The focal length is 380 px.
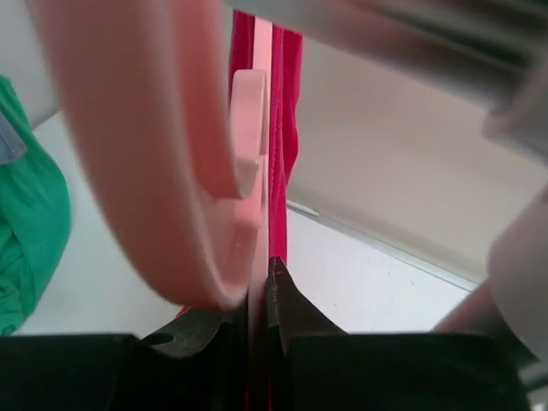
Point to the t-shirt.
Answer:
(282,98)

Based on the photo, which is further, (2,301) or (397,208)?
(397,208)

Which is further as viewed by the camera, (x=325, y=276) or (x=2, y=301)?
(x=325, y=276)

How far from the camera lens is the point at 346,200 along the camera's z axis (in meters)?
0.729

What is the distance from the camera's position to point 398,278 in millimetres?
696

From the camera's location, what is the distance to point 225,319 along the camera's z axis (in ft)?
0.283

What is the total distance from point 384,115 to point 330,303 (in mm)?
322

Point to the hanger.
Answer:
(197, 147)

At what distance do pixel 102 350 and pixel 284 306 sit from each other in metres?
0.063

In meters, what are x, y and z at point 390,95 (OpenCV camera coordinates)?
(0.161, -0.152, 0.527)

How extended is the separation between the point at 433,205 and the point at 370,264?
158 mm

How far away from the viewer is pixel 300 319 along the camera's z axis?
0.084 m

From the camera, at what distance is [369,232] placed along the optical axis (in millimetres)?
751

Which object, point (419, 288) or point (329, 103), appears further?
point (419, 288)

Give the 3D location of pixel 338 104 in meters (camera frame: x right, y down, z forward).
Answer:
(0.097, -0.153, 0.578)

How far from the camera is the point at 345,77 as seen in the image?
21.20 inches

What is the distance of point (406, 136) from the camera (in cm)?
56.5

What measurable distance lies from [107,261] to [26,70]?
0.438 m

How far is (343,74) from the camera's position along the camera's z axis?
1.761 ft
